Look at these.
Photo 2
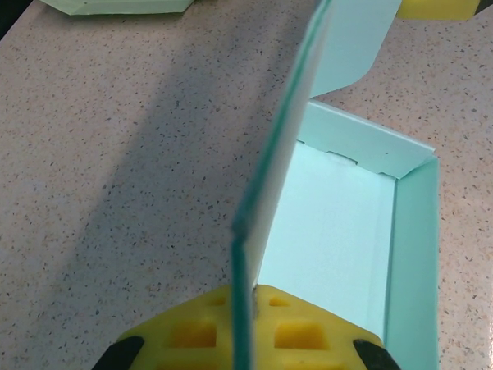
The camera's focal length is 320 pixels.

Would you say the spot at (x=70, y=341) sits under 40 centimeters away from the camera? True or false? true
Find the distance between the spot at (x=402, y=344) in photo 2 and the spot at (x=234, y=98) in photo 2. Straight line: 24.4 centimeters.
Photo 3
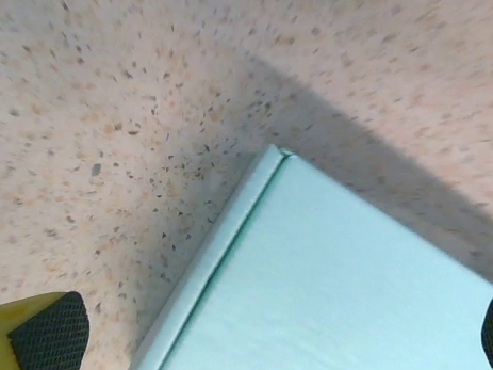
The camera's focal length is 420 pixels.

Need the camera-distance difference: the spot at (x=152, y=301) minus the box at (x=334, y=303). Looks like 3.3 centimeters.
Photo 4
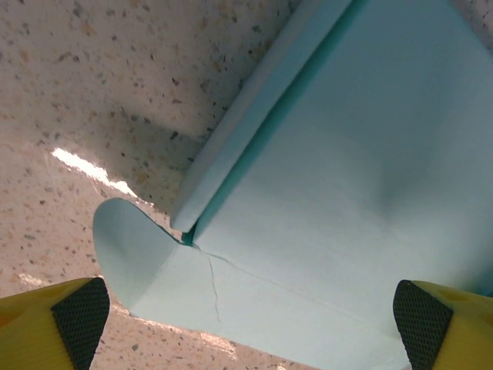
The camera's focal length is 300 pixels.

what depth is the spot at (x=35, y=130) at The spot at (x=35, y=130) sits about 11.7 centimeters away.
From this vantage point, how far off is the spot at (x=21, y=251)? About 13.8 centimeters.
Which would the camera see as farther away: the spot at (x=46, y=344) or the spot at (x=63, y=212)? Looks like the spot at (x=63, y=212).
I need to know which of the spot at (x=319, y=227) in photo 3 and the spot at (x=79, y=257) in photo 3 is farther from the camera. Looks like the spot at (x=79, y=257) in photo 3.
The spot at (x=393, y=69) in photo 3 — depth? Roughly 19.6 centimeters.
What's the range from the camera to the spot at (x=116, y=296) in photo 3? Looks like 18.0 centimeters.
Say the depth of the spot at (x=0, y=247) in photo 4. I'd say 13.5 centimeters.
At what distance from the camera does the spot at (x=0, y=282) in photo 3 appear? 17.3 centimeters, roughly.
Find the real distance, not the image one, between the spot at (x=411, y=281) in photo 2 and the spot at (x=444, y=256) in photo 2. roughly 4.8 centimeters
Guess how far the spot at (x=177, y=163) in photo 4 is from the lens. I'd estimate 13.3 centimeters.
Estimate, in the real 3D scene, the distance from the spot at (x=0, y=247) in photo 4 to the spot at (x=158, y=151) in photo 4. Estimated: 8.6 centimeters.
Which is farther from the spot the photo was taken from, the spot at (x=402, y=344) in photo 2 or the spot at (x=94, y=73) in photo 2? Probably the spot at (x=94, y=73) in photo 2.
